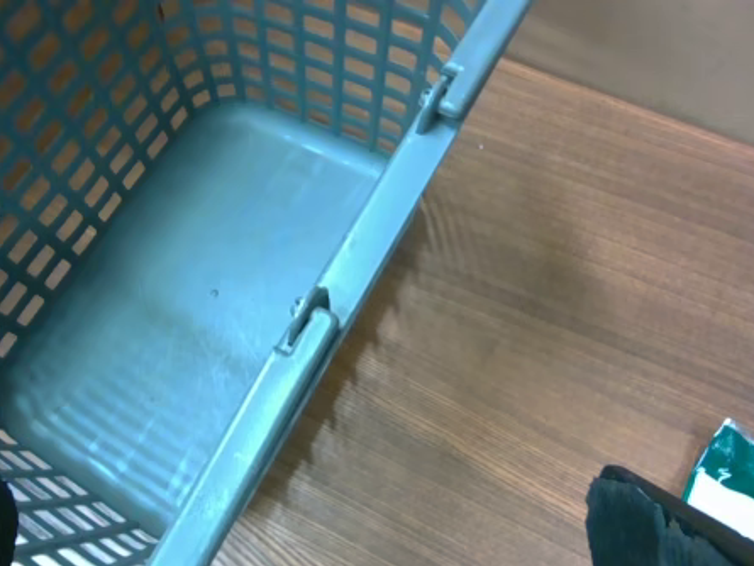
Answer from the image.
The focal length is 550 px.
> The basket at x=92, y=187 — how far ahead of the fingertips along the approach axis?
37.4 centimeters
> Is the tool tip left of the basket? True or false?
false
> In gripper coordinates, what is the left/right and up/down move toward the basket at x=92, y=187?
left: 17.3 centimeters / down: 3.7 centimeters
